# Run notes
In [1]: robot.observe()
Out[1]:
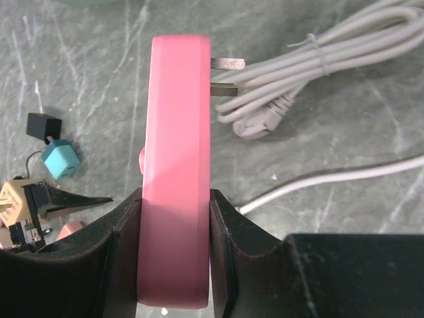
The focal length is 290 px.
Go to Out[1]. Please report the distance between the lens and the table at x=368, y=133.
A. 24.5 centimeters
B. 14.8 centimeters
A
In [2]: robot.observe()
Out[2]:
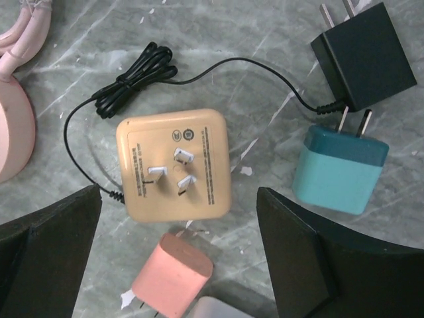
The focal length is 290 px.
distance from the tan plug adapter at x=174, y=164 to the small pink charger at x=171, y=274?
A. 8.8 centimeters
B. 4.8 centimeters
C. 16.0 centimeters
A
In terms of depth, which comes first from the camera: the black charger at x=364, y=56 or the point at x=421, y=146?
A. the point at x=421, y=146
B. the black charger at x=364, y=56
B
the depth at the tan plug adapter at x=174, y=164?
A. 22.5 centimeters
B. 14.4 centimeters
B
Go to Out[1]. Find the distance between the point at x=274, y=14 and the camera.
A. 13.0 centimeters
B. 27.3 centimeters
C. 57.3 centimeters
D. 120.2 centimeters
B
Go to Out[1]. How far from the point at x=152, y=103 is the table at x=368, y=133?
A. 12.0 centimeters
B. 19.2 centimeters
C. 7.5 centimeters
B
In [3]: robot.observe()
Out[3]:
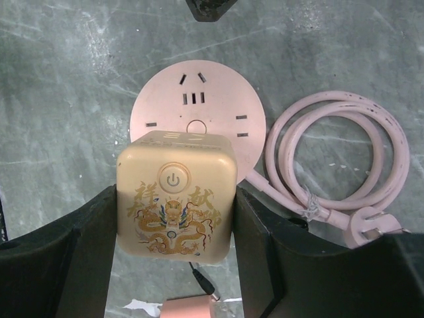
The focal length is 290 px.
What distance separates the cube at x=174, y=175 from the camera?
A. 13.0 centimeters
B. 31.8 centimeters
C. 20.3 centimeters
A
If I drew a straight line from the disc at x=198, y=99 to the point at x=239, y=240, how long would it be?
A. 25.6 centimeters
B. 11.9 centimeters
B
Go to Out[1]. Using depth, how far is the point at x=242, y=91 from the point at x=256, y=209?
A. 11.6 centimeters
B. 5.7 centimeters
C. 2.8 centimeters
A
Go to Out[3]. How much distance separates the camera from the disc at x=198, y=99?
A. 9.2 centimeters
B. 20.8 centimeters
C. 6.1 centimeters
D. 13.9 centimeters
B
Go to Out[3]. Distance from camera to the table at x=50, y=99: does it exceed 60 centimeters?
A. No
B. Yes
A
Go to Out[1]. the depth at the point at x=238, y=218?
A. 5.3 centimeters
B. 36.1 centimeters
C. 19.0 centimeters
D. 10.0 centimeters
D
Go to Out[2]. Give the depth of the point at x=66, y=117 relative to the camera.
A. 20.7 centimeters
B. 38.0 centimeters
A
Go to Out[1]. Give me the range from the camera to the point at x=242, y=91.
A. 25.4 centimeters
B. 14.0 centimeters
A
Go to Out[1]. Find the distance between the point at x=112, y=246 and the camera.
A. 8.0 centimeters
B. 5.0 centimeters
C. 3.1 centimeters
A
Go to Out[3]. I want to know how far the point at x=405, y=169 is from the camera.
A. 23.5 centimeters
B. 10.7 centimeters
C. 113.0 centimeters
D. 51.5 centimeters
A
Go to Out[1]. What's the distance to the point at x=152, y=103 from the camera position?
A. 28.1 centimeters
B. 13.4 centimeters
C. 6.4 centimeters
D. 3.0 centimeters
B
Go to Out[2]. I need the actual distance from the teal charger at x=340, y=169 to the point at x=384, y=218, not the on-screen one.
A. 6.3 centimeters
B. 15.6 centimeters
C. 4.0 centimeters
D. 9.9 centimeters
A
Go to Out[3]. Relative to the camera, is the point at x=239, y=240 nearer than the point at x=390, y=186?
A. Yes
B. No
A
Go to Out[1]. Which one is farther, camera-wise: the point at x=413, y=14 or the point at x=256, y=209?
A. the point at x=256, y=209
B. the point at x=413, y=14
A
